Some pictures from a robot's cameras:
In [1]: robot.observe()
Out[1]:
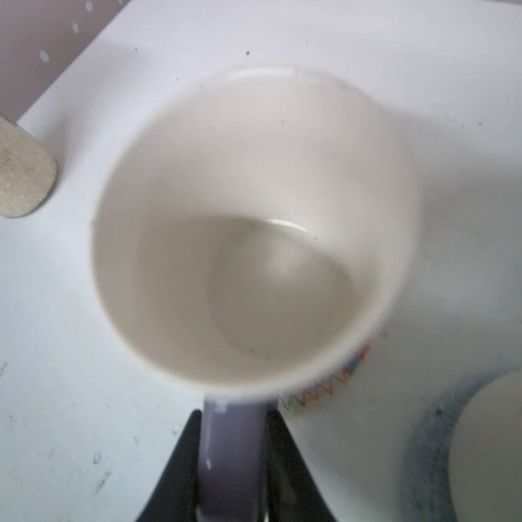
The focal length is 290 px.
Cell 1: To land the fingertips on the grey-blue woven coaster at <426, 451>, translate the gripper 0.076 m to the right, 0.028 m down and 0.010 m forward.
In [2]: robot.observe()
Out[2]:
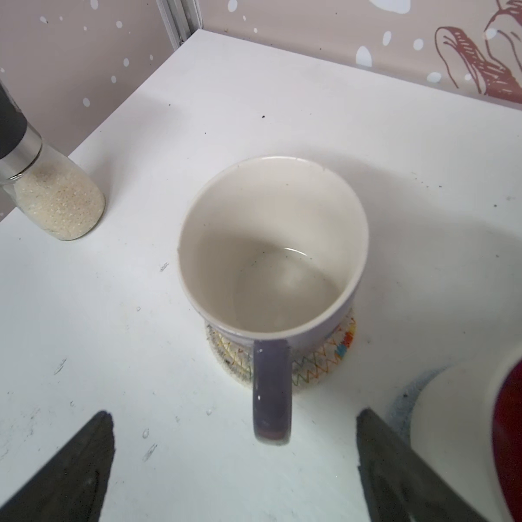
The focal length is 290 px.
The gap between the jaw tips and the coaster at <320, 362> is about 0.105 m.
